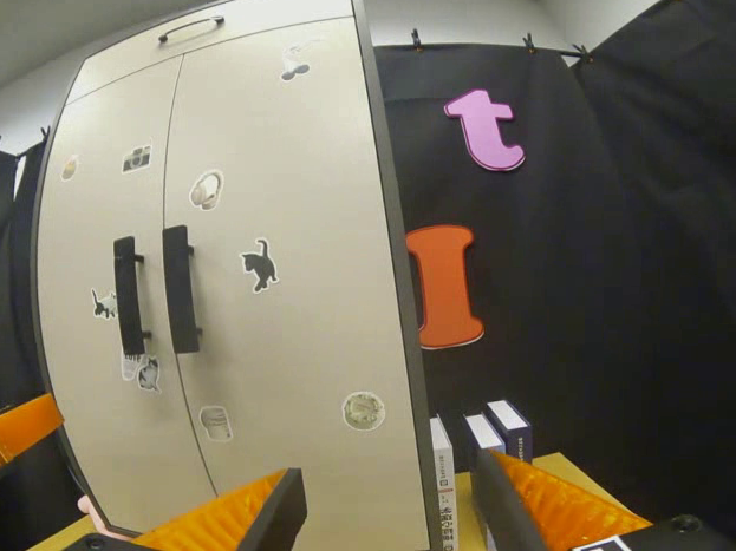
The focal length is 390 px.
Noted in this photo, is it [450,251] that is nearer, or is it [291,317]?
[291,317]

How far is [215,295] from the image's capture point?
1.274ft

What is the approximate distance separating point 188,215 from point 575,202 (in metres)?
0.950

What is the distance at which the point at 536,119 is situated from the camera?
36.55 inches

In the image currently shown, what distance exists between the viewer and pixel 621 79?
31.13 inches

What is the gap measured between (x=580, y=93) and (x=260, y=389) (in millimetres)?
1251

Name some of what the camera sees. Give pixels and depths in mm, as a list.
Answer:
- tall beige cabinet (282, 343): 384 mm

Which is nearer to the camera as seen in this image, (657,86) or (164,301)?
(164,301)

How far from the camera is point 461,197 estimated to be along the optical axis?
92.7cm

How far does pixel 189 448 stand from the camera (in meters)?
0.382

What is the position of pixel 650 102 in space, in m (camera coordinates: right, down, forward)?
(0.774, -0.577, 0.728)

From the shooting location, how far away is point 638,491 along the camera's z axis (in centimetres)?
78.5

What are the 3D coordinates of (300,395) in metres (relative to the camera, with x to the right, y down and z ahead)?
(-0.073, 0.145, 0.380)

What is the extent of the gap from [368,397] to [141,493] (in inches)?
15.33

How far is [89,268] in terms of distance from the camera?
1.343 feet

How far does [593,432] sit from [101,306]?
1245 millimetres

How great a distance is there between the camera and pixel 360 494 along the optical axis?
37.4 centimetres
